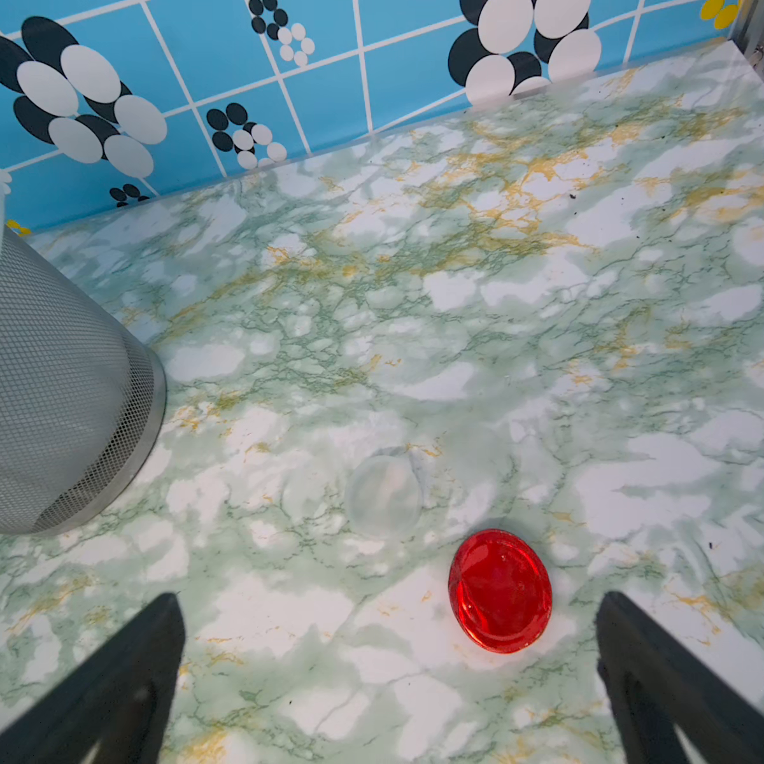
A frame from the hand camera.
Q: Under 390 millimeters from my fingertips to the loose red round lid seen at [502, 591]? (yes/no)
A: Yes.
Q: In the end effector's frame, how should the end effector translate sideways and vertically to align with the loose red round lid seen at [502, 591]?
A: Right by 74 millimeters, down by 140 millimeters.
